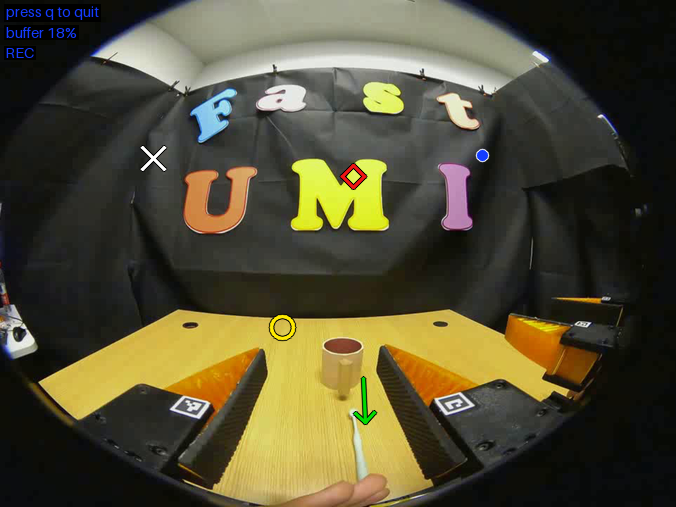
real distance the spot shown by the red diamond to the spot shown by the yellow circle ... 60.4 cm
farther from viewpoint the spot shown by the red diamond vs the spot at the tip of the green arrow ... The spot shown by the red diamond
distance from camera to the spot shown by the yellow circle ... 61.4 cm
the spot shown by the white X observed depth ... 62.6 cm
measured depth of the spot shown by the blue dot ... 73.4 cm
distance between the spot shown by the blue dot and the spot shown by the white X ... 139.3 cm
